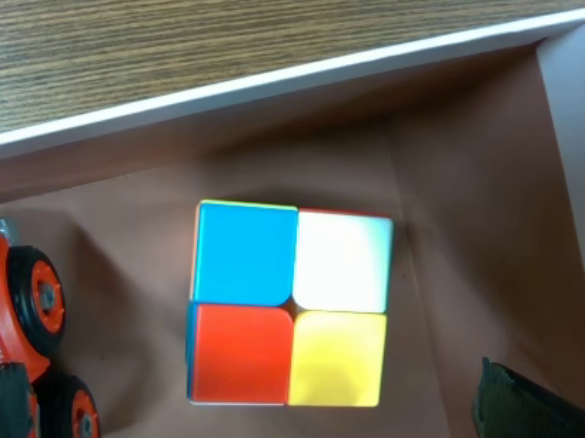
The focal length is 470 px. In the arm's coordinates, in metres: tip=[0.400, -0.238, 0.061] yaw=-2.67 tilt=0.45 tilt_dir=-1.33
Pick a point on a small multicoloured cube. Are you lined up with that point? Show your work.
Small multicoloured cube: pixel (287, 308)
Where the gripper would land: (241, 355)
Gap right in the image ≈ 0.011 m
Gap up in the image ≈ 0.011 m
Image right, in the arm's axes = (cos(yaw), sin(yaw)) = (cos(-2.67), sin(-2.67)) = (-0.891, -0.454)
Image up, in the arm's axes = (-sin(yaw), cos(yaw)) = (0.454, -0.891)
Move = gap right × image right + gap up × image up = 0.011 × (-0.891, -0.454) + 0.011 × (0.454, -0.891) = (-0.005, -0.015) m
Goal = tip + move = (0.400, -0.238) + (-0.005, -0.015) = (0.395, -0.253) m
Distance to move = √((-0.005)² + (-0.015)²) = 0.016 m
Lined up (within 0.02 m)? 0.016 < 0.02, so yes
